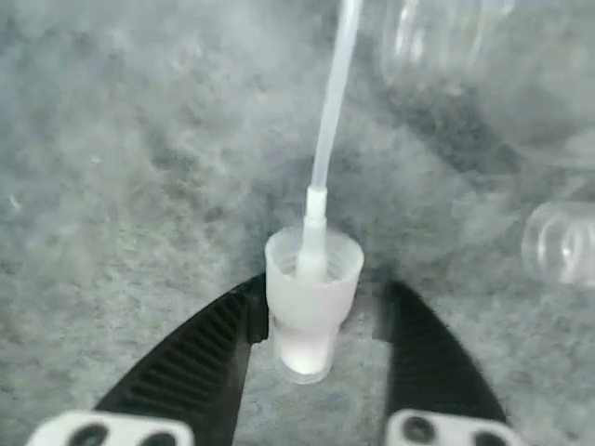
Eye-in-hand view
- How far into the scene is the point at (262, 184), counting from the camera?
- 4.3 inches
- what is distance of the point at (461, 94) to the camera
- 3.8 inches
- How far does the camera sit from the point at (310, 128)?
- 4.0 inches
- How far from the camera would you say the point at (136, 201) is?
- 4.5 inches
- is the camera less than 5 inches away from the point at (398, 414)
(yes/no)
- Yes
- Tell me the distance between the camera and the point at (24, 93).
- 3.8 inches
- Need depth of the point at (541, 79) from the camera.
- 3.7 inches
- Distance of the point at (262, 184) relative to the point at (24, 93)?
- 2.3 inches
